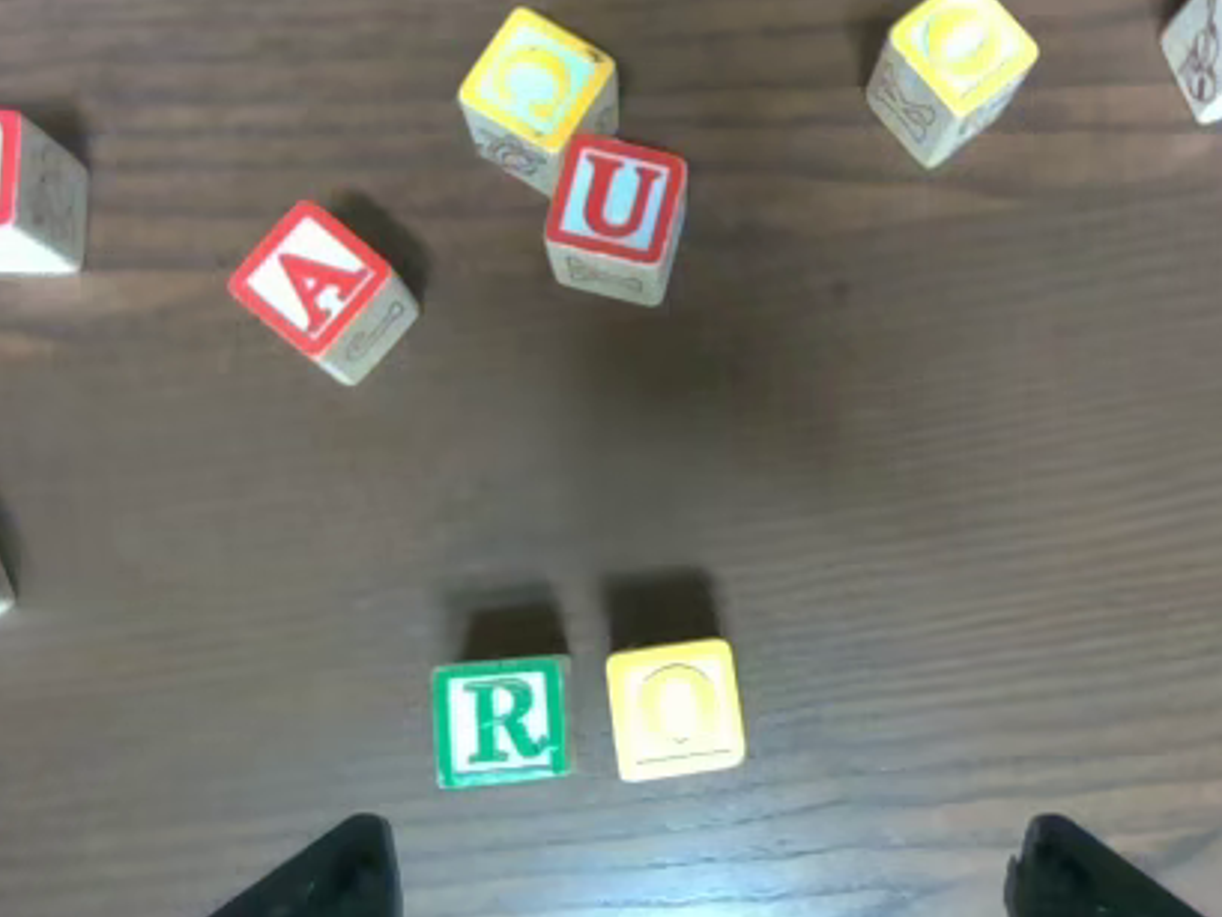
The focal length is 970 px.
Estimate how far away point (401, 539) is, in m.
0.259
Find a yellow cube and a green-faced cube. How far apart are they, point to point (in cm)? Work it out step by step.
Yellow cube: pixel (673, 682), depth ~ 22.8 cm
Green-faced cube: pixel (494, 697), depth ~ 22.6 cm
Gap in the image plane ~ 4.2 cm
Depth gap = 22.8 - 22.6 = 0.2 cm
Total distance = sqrt(gap in the image plane**2 + depth gap**2) = sqrt(4.2**2 + 0.2**2) = 4.2 cm
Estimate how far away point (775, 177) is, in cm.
27.3
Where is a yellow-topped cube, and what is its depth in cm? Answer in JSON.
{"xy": [960, 52], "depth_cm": 24.7}
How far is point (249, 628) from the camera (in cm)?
25.5
